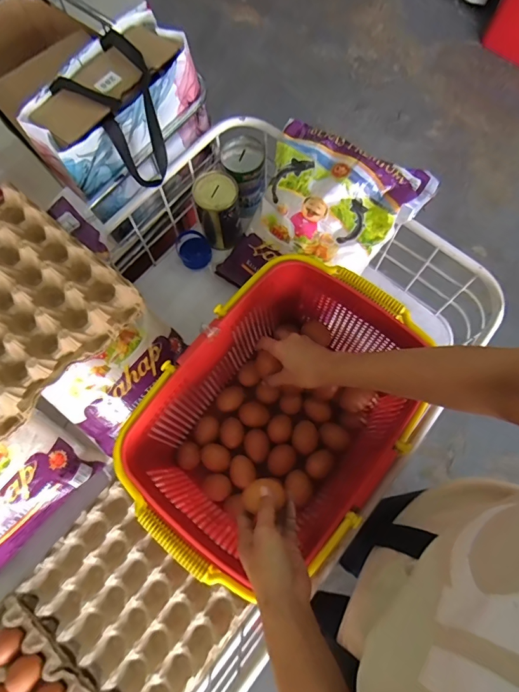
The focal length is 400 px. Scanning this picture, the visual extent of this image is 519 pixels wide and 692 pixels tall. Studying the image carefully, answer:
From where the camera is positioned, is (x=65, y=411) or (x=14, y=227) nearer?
(x=14, y=227)

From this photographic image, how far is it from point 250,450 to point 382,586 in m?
0.322

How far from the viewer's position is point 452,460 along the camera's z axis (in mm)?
1271

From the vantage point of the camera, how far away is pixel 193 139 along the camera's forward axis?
80.7 centimetres

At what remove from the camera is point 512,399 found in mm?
379

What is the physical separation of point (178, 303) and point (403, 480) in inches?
38.95

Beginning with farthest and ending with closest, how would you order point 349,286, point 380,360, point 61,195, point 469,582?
point 61,195, point 349,286, point 380,360, point 469,582

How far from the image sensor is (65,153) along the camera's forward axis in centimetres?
61.6

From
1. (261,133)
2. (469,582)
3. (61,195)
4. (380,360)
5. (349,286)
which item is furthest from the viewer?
(261,133)

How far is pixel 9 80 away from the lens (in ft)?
2.726

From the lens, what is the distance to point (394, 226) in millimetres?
691

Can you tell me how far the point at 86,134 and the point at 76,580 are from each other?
71.1 centimetres

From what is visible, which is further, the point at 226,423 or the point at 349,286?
the point at 226,423

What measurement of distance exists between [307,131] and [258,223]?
0.186 m

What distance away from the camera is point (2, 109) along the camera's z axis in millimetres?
841

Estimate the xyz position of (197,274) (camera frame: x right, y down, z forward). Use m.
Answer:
(-0.131, -0.151, 0.844)

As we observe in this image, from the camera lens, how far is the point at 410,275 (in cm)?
78.9

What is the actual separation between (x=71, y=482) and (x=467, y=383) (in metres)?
0.608

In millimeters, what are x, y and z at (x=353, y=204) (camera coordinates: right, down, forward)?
(160, -242, 680)

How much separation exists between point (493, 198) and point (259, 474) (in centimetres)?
158.0

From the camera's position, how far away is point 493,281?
0.636 metres

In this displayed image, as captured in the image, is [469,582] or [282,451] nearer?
[469,582]

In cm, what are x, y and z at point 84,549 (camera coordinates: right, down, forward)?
(-29.7, 34.4, 67.3)
